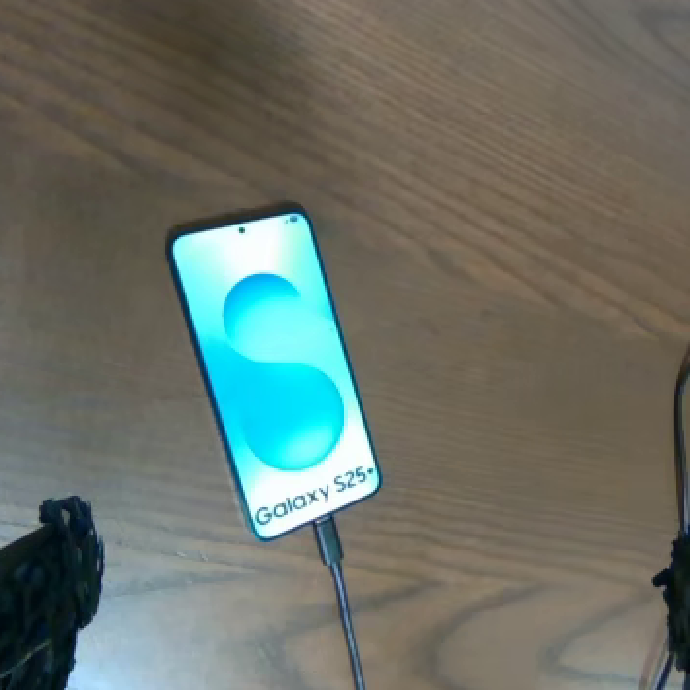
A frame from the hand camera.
> Approach-axis distance from fingertips to the phone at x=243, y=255, please. Give it in inches.
8.9 in
> Based on this wrist cam shot, is the phone left of where the TCP is now?
yes
